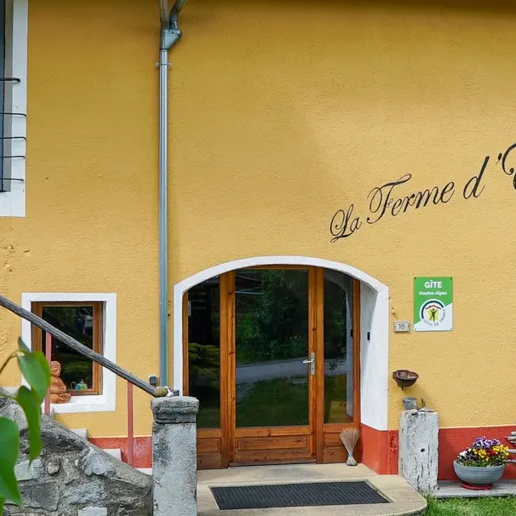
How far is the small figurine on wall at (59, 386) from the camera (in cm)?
844.5
